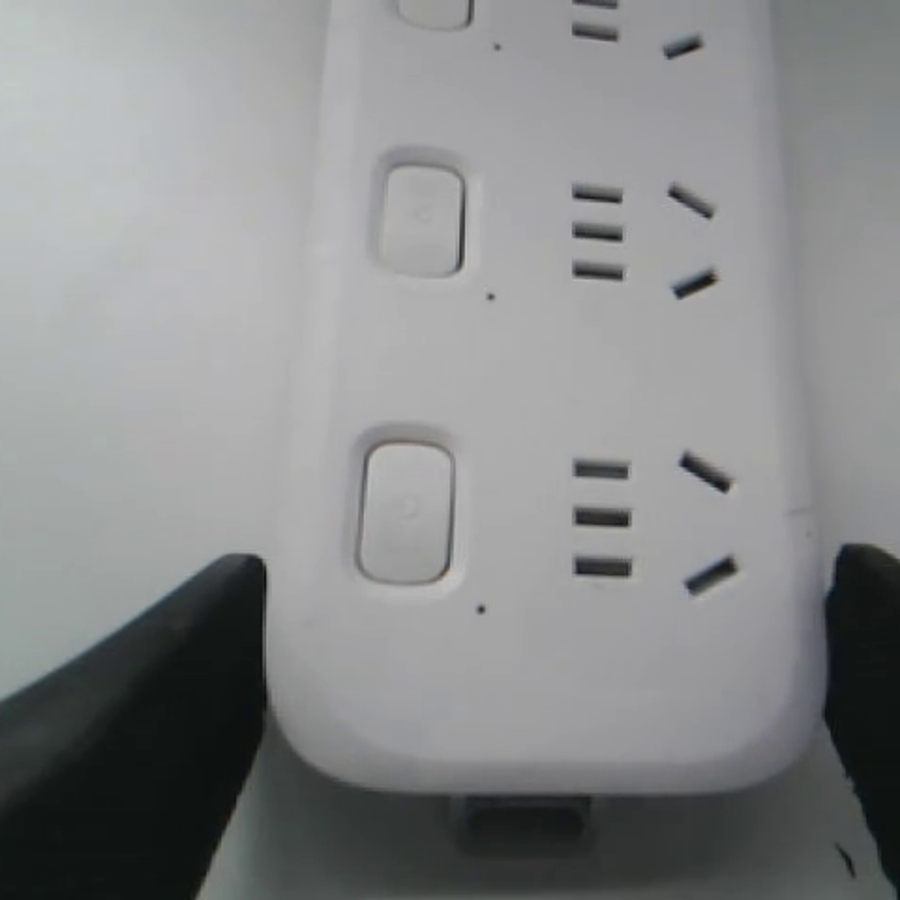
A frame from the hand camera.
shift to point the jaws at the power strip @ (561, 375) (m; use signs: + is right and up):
(0.001, 0.032)
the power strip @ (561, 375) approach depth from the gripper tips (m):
0.018
